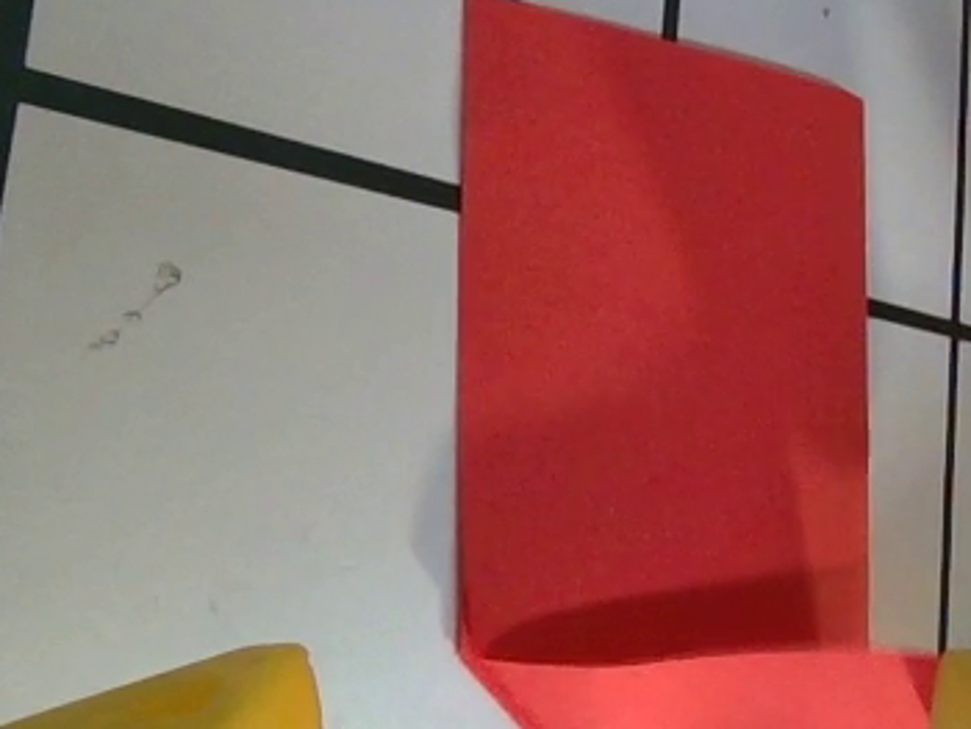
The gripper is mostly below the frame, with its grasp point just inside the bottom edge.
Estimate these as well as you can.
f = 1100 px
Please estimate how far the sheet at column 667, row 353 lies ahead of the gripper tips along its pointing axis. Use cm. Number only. 9.2
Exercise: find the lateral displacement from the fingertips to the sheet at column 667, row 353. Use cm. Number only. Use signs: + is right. 0.8
